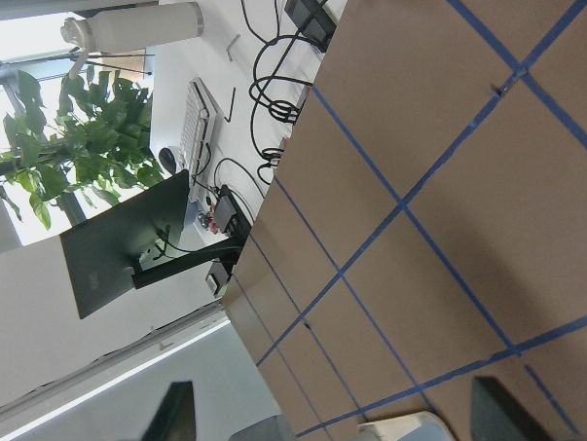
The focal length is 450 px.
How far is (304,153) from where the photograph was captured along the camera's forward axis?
2.596 feet

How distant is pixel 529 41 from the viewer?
42.4cm

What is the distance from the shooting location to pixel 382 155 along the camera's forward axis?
63.8 centimetres

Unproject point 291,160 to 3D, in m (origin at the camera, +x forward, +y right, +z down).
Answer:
(0.835, -0.004, -0.112)

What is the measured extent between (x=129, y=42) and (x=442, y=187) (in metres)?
0.770

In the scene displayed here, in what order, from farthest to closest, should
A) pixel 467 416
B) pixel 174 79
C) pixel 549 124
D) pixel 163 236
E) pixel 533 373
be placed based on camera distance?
1. pixel 174 79
2. pixel 163 236
3. pixel 467 416
4. pixel 533 373
5. pixel 549 124

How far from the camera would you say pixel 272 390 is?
1.404 m

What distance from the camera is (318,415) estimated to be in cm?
117.1

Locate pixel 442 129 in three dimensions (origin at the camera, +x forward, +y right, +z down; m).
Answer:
(0.540, 0.179, -0.109)

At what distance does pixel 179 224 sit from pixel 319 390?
0.571 m

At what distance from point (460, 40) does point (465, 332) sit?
1.270 ft

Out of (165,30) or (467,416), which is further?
(165,30)

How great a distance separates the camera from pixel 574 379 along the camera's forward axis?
0.514 meters

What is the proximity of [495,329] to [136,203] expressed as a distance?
762mm

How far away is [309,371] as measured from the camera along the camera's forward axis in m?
1.118

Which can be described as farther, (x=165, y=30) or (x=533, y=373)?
(x=165, y=30)

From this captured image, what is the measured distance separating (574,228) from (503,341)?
0.647ft

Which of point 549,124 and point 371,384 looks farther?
point 371,384

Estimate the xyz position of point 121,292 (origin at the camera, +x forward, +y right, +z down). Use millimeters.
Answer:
(1339, -510, 214)

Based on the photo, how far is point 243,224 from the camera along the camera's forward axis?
1.258 m

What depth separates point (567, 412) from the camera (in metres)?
0.538

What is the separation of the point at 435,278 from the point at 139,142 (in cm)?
239.1

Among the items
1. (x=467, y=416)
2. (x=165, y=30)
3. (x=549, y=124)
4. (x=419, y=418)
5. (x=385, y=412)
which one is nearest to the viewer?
(x=549, y=124)
